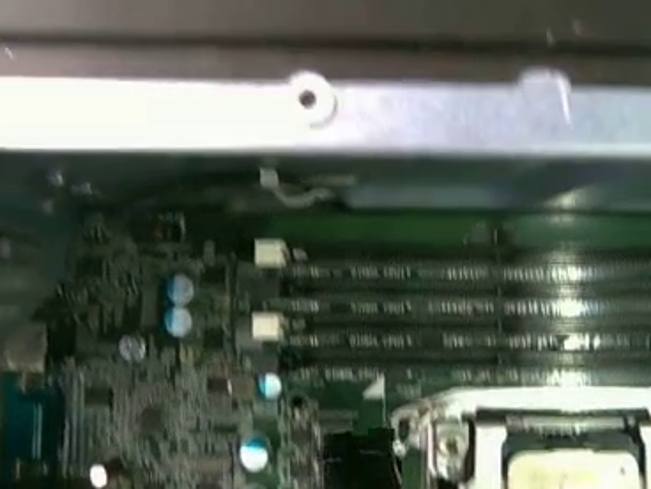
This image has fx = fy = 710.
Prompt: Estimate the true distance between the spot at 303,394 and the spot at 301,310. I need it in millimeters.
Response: 25 mm.

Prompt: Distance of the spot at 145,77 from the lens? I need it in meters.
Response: 0.066 m.

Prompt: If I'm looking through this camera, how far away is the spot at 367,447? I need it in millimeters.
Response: 143 mm.

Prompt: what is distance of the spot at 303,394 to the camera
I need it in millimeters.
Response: 212 mm.

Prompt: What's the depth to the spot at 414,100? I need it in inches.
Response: 2.6 in.

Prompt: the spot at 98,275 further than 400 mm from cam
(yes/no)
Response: No.

